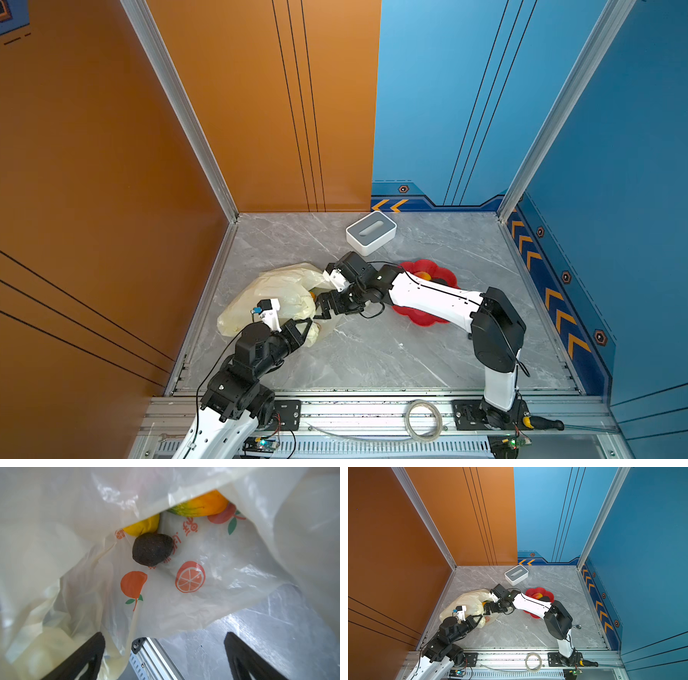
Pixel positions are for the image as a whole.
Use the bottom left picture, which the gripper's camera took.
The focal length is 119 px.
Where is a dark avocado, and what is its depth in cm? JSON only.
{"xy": [152, 549], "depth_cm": 20.1}
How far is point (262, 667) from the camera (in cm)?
6.2
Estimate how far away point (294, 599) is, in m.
0.136
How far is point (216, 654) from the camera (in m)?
0.196
